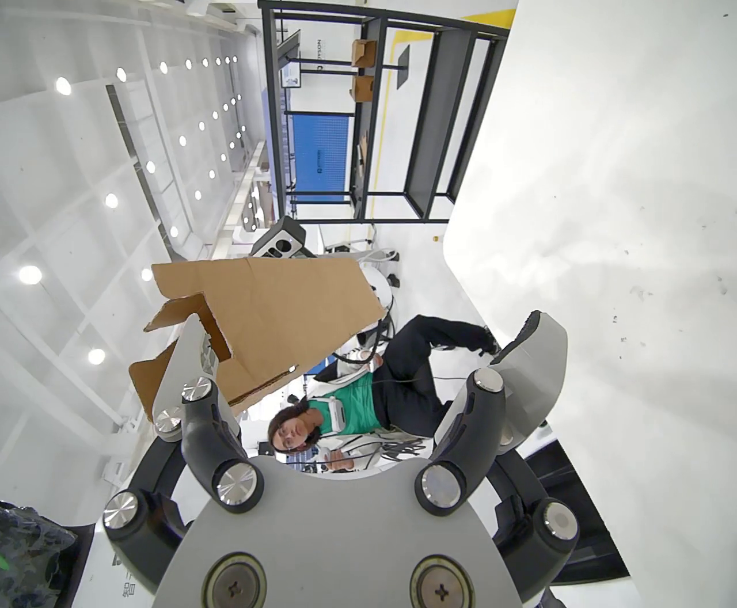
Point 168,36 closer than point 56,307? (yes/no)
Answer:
no
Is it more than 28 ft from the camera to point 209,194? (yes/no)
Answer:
no
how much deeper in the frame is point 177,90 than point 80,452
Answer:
4.4 ft
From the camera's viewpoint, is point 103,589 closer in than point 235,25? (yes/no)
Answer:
yes
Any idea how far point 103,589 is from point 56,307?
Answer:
12.3 ft
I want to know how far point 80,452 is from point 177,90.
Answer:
17.0 ft
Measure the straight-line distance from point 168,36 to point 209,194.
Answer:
8.0 ft
